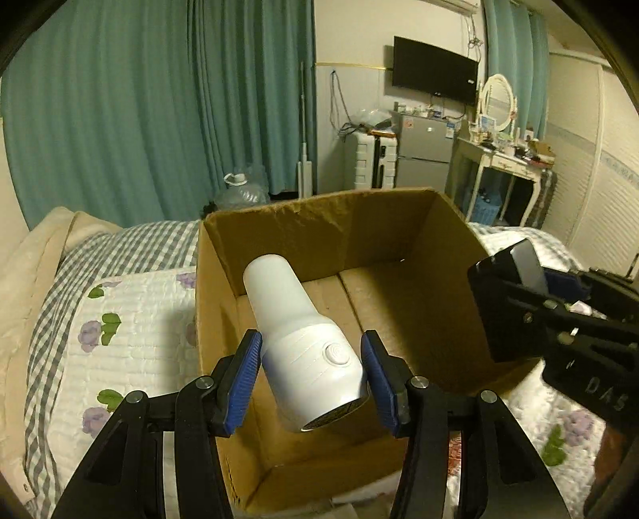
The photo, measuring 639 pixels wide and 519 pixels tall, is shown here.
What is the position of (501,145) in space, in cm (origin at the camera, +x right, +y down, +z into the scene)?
(142.8, -95.7, 124.4)

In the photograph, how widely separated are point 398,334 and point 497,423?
0.188 m

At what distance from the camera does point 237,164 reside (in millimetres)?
1827

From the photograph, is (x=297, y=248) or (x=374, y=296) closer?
(x=297, y=248)

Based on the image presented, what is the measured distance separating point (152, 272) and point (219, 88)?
189.7 centimetres

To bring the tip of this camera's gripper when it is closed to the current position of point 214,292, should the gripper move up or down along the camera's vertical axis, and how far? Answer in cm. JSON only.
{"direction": "up", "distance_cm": 2.1}

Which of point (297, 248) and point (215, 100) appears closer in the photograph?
point (297, 248)

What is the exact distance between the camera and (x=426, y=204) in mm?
212

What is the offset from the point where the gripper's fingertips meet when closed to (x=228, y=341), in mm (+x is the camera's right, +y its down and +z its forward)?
(-58, 13, 31)

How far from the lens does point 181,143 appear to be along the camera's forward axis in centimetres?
133.2

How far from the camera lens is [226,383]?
0.074 metres

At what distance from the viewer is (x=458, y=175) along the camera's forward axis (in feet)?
5.388

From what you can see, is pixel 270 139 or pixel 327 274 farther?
pixel 270 139

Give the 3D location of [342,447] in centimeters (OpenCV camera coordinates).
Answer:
(2.5, 14.0, 16.0)

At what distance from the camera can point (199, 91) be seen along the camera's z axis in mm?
1357

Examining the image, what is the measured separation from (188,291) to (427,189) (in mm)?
272

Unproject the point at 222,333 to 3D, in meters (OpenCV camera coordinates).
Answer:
(-0.059, 0.040, 0.153)

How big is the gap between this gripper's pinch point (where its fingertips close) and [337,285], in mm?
139

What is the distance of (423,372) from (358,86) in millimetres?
1896

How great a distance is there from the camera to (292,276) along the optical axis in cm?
14.6

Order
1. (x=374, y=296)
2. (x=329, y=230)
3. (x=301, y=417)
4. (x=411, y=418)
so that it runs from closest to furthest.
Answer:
(x=411, y=418) < (x=301, y=417) < (x=329, y=230) < (x=374, y=296)

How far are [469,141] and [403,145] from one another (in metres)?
0.607

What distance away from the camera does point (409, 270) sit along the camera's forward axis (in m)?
0.278

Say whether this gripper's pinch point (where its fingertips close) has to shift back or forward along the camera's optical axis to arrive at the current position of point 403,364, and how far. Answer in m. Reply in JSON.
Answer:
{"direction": "back", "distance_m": 0.045}

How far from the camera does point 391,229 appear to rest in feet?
0.750

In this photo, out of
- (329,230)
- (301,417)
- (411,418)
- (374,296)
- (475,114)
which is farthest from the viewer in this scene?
(475,114)

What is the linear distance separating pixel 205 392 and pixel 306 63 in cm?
201.6
